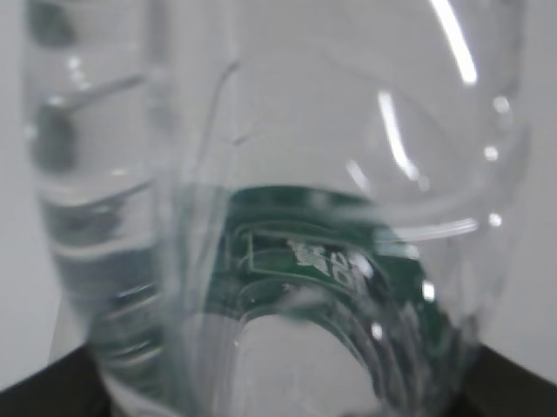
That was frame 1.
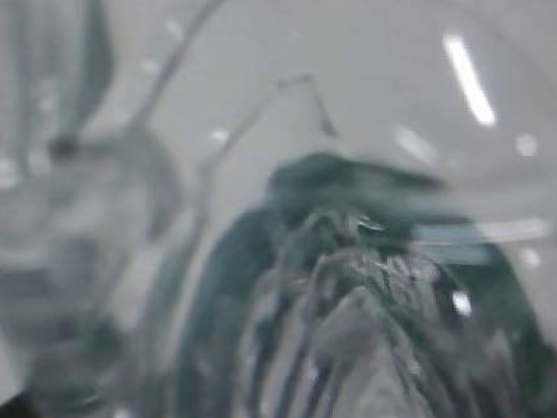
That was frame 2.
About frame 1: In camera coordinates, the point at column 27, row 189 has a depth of 0.361 metres.
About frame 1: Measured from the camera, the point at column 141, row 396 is 0.078 metres away.
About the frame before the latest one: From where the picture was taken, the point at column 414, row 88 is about 0.340 metres away.
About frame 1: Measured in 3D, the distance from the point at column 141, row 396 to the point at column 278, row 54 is 0.289 metres.
